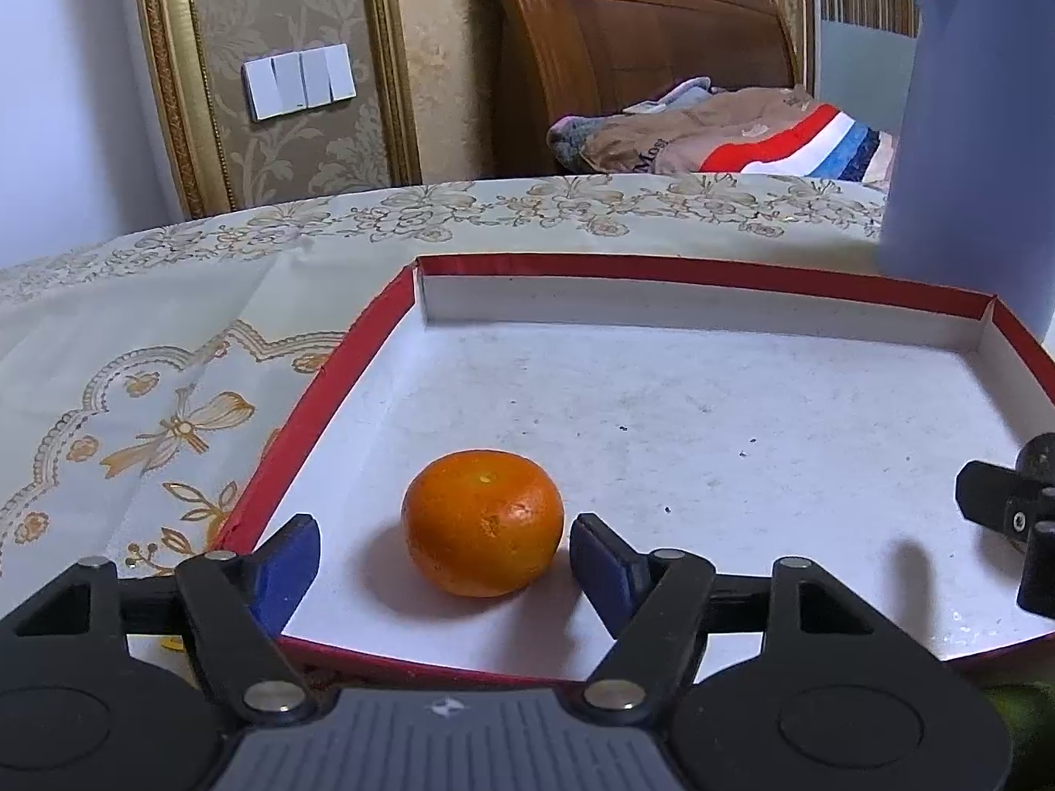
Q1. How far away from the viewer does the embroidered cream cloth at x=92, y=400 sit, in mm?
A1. Maybe 268 millimeters.

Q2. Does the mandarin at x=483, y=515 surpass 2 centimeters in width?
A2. Yes.

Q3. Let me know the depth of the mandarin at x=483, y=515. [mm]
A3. The depth is 146 millimeters.

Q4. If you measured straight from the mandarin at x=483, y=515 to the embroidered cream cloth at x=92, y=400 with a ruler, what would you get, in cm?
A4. Looks like 23.4 centimeters.

